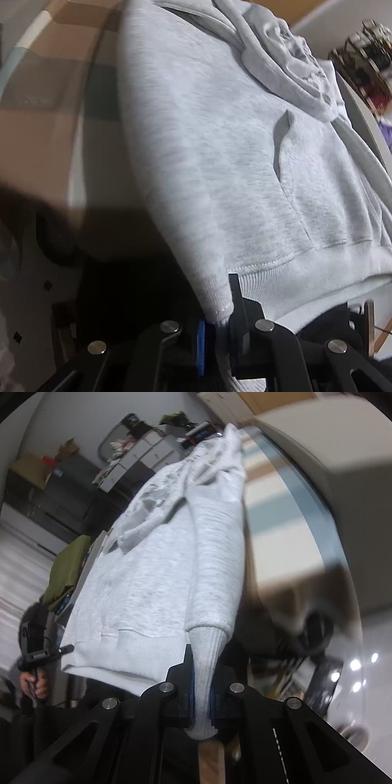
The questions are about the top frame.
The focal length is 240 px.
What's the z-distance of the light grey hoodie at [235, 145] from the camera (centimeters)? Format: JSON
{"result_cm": 17.9}

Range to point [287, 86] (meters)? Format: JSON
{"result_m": 0.242}

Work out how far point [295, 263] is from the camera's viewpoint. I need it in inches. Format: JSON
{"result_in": 6.2}

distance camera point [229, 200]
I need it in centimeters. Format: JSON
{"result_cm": 15.0}

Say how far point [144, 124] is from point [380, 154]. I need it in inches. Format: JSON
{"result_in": 20.6}

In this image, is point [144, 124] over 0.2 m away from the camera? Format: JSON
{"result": false}

